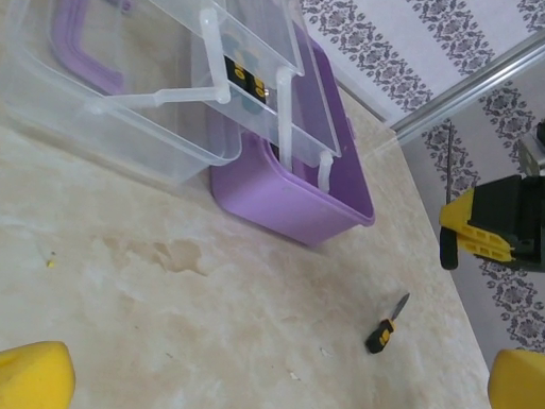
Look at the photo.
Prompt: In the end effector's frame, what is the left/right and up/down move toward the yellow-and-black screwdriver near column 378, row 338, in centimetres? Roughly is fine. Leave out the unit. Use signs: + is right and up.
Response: (10, -22)

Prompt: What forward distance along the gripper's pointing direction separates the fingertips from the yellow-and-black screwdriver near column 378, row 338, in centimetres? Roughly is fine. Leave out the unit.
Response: 25

